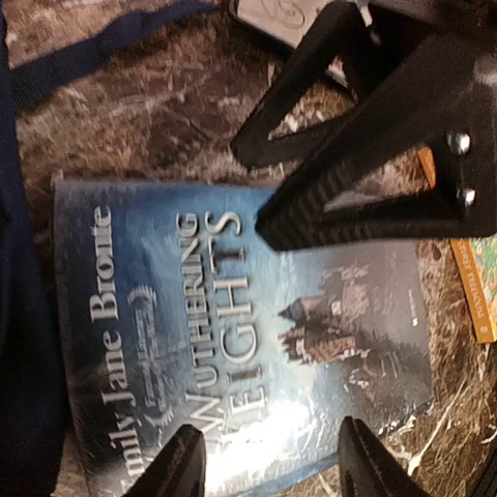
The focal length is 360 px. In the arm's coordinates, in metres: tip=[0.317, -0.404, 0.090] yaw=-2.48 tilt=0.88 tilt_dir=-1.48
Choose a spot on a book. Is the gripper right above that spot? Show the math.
Book: at (242, 342)
Spot straight below the gripper: (204, 413)
Error right in the picture: about 0.018 m
Error up in the picture: about 0.031 m
Picture right, in the arm's axes = (cos(yaw), sin(yaw)) = (cos(-2.48), sin(-2.48)) = (-0.789, -0.614)
Picture up, in the arm's axes = (-sin(yaw), cos(yaw)) = (0.614, -0.789)
Move = error right * picture right + error up * picture up = 0.018 * (-0.789, -0.614) + 0.031 * (0.614, -0.789) = (0.005, -0.036) m
New position = tip + move = (0.317, -0.404) + (0.005, -0.036) = (0.322, -0.440) m
Distance to move = sqrt(0.005^2 + (-0.036)^2) = 0.036 m
Lined up (within 0.02 m)? 0.036 >= 0.02, so no
